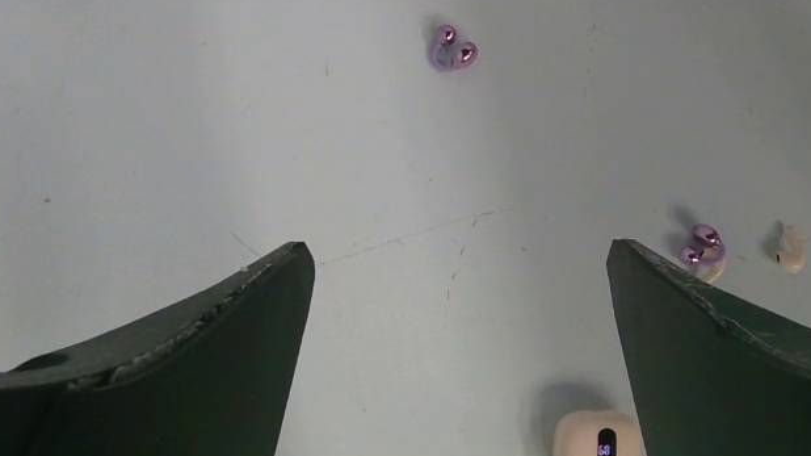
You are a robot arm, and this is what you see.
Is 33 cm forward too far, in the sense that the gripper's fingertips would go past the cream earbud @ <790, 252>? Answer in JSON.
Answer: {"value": true}
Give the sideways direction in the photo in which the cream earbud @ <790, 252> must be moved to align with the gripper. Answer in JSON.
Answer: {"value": "left"}
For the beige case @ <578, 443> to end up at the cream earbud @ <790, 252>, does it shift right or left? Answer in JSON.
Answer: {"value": "right"}
